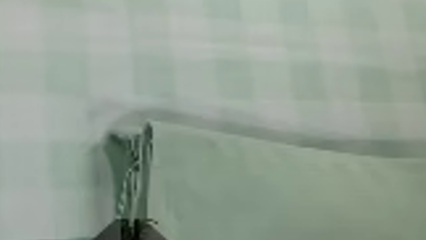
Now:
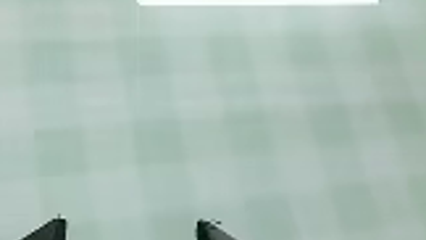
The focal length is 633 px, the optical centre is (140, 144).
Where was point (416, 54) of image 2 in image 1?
[392, 29]
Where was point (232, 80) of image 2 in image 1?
[222, 33]
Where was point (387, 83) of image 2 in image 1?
[362, 52]
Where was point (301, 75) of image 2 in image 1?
[285, 36]
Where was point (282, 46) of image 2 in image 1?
[271, 7]
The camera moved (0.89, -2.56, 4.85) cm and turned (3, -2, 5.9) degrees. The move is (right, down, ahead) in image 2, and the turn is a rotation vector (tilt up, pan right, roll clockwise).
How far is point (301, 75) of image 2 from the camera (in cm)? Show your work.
In image 1: (285, 36)
Lens distortion: small
Corrected for the turn = (285, 36) rotated by (-3, 2, -5.9) degrees = (297, 54)
Shift in y = 54 - 75 = -21 px
Pixels from centre = 54 - 144 = -90 px
Depth = (focal length * move down - pixels from centre * move ahead) / shift = (633 * (-2.56) - (-90) * 4.85) / (-21) = (-1620.48 - (-436.5)) / (-21) = -1183.98 / (-21) = 56.4 cm
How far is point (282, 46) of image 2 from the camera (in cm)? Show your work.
In image 1: (271, 7)
Lens distortion: small
Corrected for the turn = (271, 7) rotated by (-3, 2, -5.9) degrees = (280, 27)
Shift in y = 27 - 46 = -19 px
Pixels from centre = 27 - 144 = -117 px
Depth = (focal length * move down - pixels from centre * move ahead) / shift = (633 * (-2.56) - (-117) * 4.85) / (-19) = (-1620.48 - (-567.45)) / (-19) = -1053.03 / (-19) = 55.4 cm
